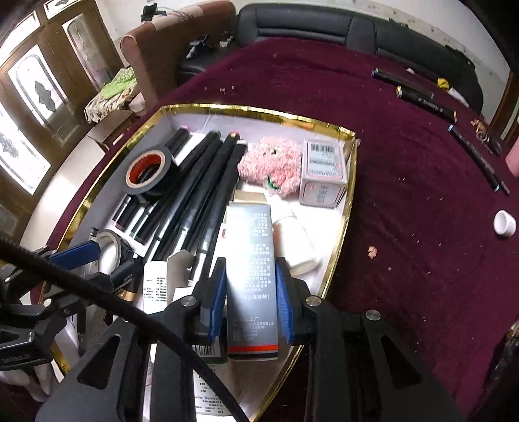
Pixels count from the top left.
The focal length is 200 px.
Camera-to-tall grey box located at (251, 253) range? A rough figure will do. Spell it out.
Ten centimetres.
dist the small box located at (322, 172) to the tall grey box located at (251, 253)? A rough figure will do. Spell it out.
Nine centimetres.
Let me know whether the tall grey box located at (251, 253) exceeds 3.6 centimetres in width. Yes or no?
No.
